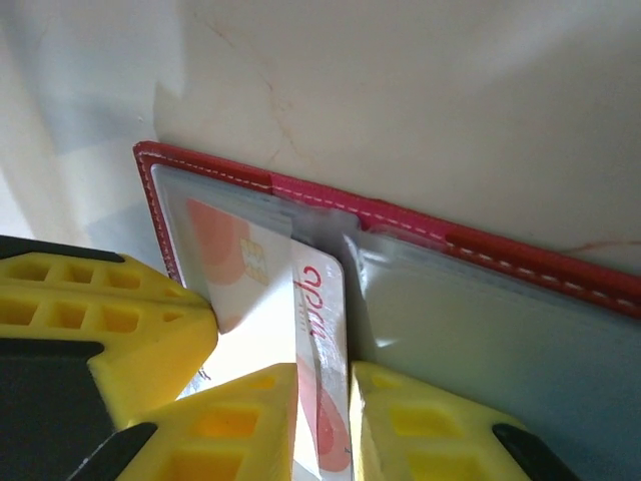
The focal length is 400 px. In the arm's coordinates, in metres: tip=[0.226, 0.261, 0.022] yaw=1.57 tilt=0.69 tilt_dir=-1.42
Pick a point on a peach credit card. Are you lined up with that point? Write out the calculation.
Peach credit card: at (318, 301)
Where the gripper would land if lowered vertically: (324, 381)
Offset right in the picture ~ -0.002 m
Offset up in the picture ~ 0.023 m
Picture right, in the arm's axes = (cos(yaw), sin(yaw)) = (cos(1.57), sin(1.57)) = (0.001, 1.000)
Picture up, in the arm's axes = (-sin(yaw), cos(yaw)) = (-1.000, 0.001)
Move = offset right * picture right + offset up * picture up = -0.002 * (0.001, 1.000) + 0.023 * (-1.000, 0.001) = (-0.023, -0.002) m
Target = tip + move = (0.226, 0.261) + (-0.023, -0.002) = (0.203, 0.259) m
Distance to move = sqrt((-0.023)**2 + (-0.002)**2) = 0.023 m
Lined up (within 0.02 m)? 0.023 >= 0.02, so no
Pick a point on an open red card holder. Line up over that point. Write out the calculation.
Open red card holder: at (401, 219)
Where the gripper would land if lowered vertically: (324, 381)
Offset right in the picture ~ 0.011 m
Offset up in the picture ~ 0.045 m
Picture right, in the arm's axes = (cos(yaw), sin(yaw)) = (cos(1.57), sin(1.57)) = (0.001, 1.000)
Picture up, in the arm's axes = (-sin(yaw), cos(yaw)) = (-1.000, 0.001)
Move = offset right * picture right + offset up * picture up = 0.011 * (0.001, 1.000) + 0.045 * (-1.000, 0.001) = (-0.045, 0.011) m
Target = tip + move = (0.226, 0.261) + (-0.045, 0.011) = (0.181, 0.272) m
Distance to move = sqrt((-0.045)**2 + 0.011**2) = 0.046 m
Lined up before the move (within 0.02 m)? 0.046 >= 0.02, so no
